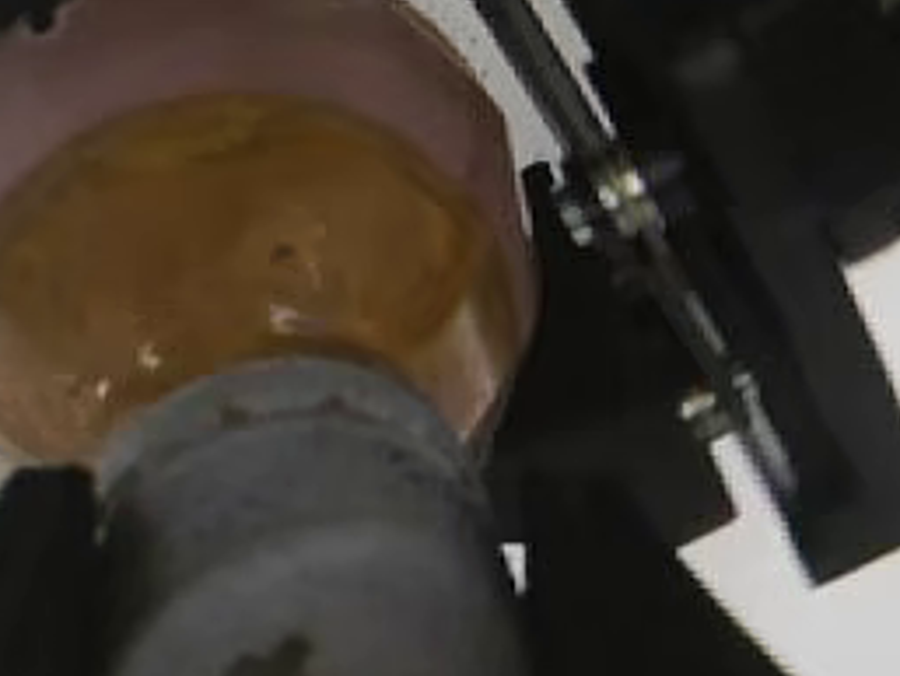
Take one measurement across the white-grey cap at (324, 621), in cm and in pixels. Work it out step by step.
Physical size ≈ 2.4 cm
Edge pixels: (117, 621), (516, 621)
Apparent size = 516 - 117 = 399 px
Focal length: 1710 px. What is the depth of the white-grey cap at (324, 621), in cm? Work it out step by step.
Distance from the camera = focal length * physical size / apparent size = 1710 * 2.4 / 399 = 10.3 cm
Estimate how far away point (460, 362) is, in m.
0.139
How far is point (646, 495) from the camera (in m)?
0.174
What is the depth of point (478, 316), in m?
0.142
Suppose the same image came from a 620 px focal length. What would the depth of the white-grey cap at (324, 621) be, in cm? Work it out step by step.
Distance from the camera = focal length * physical size / apparent size = 620 * 2.4 / 399 = 3.7 cm
